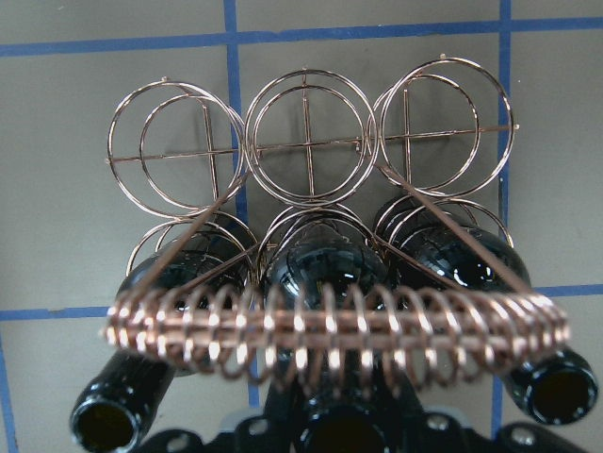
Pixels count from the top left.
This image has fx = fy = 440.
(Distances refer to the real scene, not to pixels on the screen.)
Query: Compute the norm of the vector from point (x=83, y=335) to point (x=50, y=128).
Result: 192 millimetres
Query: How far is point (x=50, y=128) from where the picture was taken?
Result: 383 millimetres
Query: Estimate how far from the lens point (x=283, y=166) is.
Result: 387 millimetres
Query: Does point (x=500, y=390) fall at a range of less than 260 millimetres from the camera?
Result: No
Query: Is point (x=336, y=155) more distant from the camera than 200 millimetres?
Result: Yes
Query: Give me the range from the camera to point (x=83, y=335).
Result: 411 millimetres
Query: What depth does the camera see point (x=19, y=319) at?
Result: 409 millimetres
